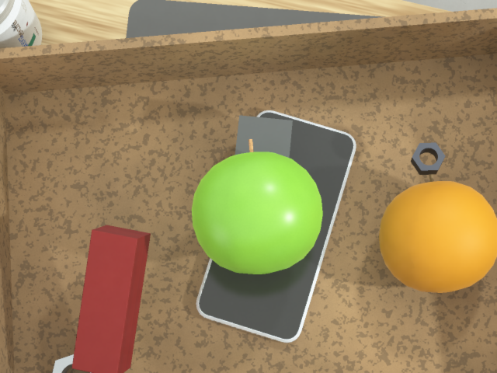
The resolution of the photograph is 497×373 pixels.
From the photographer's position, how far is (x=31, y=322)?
724 mm

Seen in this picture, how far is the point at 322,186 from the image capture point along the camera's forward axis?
735 mm

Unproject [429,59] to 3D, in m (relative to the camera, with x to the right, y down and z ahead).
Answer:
(0.133, -0.093, 0.765)

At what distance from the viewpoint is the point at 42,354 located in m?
0.719

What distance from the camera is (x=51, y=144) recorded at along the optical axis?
75.2cm

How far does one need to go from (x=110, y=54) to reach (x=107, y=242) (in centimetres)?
13.0

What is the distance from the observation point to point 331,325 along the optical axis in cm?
72.2

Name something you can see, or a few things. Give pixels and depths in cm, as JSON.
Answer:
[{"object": "block", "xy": [110, 300], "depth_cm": 66.3}]

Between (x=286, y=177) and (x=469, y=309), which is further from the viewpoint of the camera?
(x=469, y=309)

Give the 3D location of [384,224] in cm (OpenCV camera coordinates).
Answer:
(8.9, 2.5, 68.7)

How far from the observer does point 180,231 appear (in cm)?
73.7

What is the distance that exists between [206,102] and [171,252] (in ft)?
0.372

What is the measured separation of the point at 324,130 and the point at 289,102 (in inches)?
1.37

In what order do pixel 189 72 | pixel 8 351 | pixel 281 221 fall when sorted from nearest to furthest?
1. pixel 281 221
2. pixel 8 351
3. pixel 189 72

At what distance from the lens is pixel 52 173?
0.747 meters

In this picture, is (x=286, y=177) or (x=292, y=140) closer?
(x=286, y=177)

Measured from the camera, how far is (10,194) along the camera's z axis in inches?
29.29

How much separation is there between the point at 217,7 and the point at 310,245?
0.219 metres
